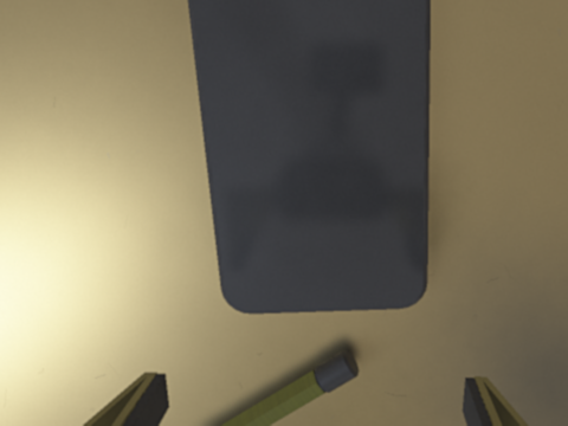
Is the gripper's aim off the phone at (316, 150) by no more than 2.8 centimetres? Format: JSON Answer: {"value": false}
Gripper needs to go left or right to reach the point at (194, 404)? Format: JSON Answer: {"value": "left"}
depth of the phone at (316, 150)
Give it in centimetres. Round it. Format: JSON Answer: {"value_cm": 16}
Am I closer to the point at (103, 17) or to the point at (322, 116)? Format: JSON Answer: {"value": "point at (322, 116)"}
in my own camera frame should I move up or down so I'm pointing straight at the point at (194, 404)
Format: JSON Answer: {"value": "down"}
